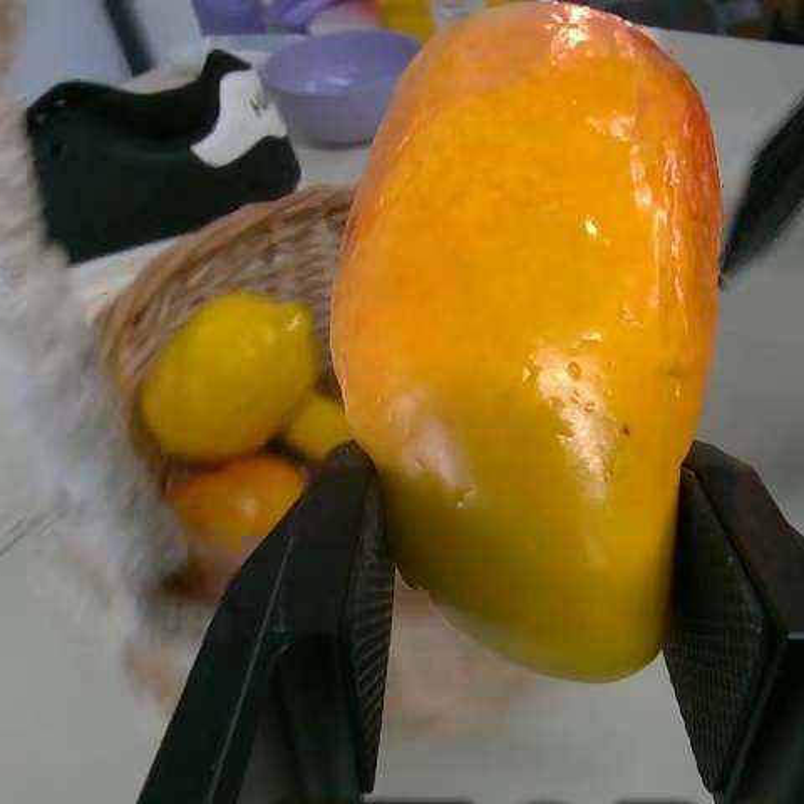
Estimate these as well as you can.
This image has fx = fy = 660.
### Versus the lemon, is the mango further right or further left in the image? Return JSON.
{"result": "right"}

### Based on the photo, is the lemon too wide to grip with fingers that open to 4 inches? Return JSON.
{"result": false}

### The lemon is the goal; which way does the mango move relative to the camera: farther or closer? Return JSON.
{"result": "farther"}

